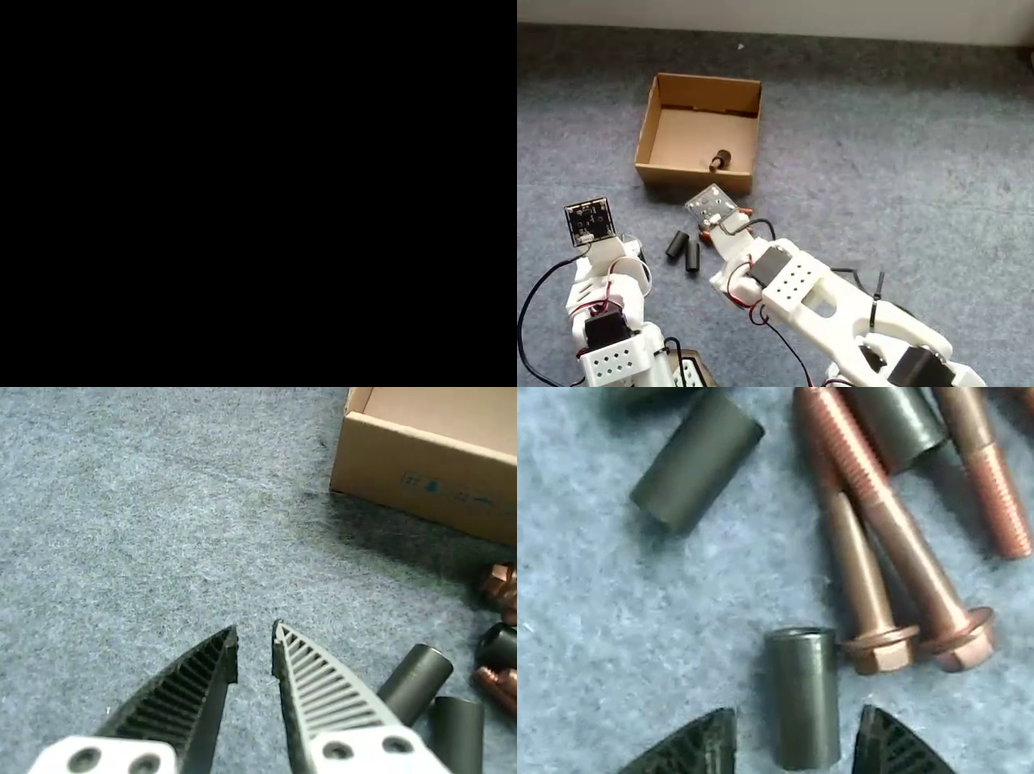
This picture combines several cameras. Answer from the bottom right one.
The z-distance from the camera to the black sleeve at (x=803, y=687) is 140 mm.
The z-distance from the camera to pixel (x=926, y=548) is 139 mm.
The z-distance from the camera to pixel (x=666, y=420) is 155 mm.
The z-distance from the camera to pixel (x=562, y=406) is 157 mm.
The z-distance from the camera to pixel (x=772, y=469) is 153 mm.
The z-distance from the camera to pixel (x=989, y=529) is 149 mm.
